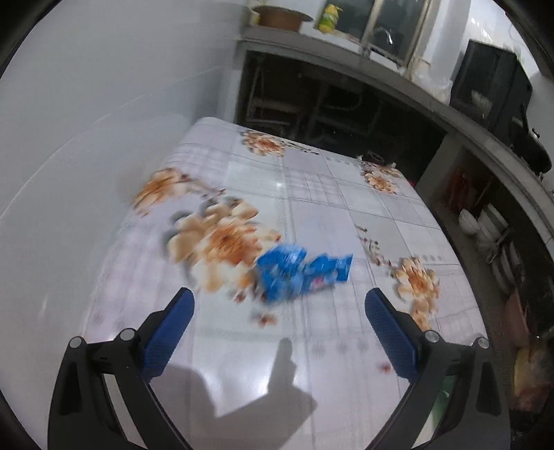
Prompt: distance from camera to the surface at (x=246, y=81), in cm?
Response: approx. 81.8 cm

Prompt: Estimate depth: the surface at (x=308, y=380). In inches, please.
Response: approx. 5.8 in

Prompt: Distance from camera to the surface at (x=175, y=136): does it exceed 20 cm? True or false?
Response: true

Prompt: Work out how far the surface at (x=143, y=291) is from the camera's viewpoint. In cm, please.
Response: approx. 15.5 cm

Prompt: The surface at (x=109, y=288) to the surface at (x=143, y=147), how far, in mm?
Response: approx. 195 mm

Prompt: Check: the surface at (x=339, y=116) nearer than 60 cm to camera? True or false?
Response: false

